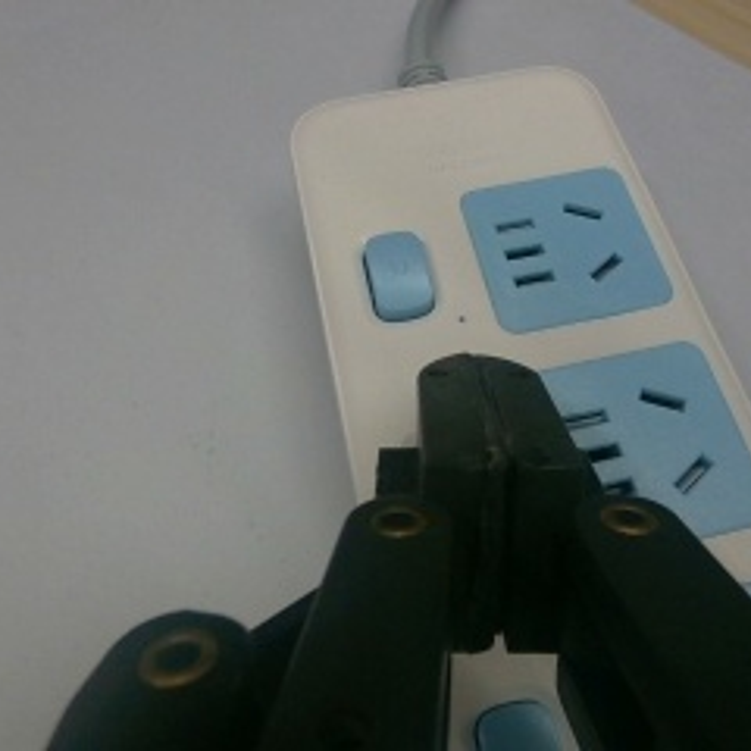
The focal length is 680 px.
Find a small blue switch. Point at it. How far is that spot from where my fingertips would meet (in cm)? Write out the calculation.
Where the fingertips would meet: at (465, 414), depth ≈ 11.2 cm
Small blue switch: at (395, 264), depth ≈ 12.8 cm
Ahead = object depth − fingertip depth = 12.8 − 11.2 = 1.6 cm
Right of the fingertips ≈ -1.2 cm
Down from the fingertips ≈ -2.7 cm
Distance = √(ahead² + right² + down²) = √(1.6² + (-1.2)² + (-2.7)²) = 3.4 cm
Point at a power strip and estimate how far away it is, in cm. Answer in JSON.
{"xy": [492, 251], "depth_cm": 13.1}
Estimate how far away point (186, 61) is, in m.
0.201
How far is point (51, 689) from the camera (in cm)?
12.5
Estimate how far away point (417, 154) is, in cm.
14.3
